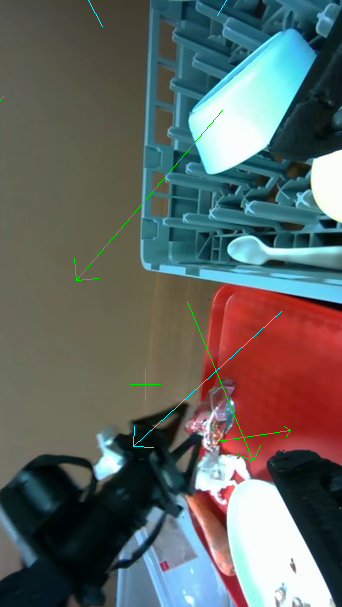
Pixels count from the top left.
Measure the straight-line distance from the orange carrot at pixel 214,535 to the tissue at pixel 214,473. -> roughly 0.08 m
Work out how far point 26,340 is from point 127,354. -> roughly 0.21 m
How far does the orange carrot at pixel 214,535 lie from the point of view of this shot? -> roughly 0.42 m
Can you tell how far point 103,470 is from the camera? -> roughly 0.32 m
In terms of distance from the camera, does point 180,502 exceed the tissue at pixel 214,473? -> no
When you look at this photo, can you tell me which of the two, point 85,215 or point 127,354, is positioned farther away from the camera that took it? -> point 127,354
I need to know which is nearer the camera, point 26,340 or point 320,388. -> point 320,388
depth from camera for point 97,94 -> roughly 0.51 m
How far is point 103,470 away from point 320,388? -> roughly 0.23 m
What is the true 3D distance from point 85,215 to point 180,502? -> roughly 0.47 m
